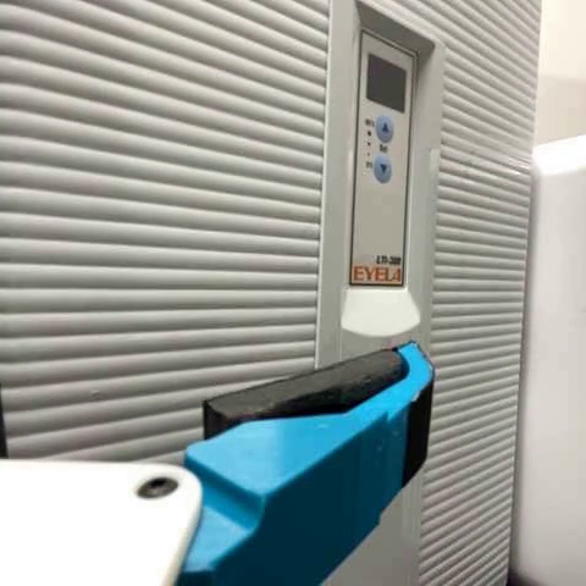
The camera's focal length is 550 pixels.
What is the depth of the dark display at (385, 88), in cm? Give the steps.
True span: about 1.9 cm
Edge pixels: (385, 106), (387, 62)
Apparent span = sqrt((387 - 385)^2 + (106 - 62)^2) = 44 px
Depth = focal length * true span / apparent span = 550 * 1.9 / 44 = 23.8 cm
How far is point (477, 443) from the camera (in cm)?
31.2
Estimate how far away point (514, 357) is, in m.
0.337
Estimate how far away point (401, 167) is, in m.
0.256
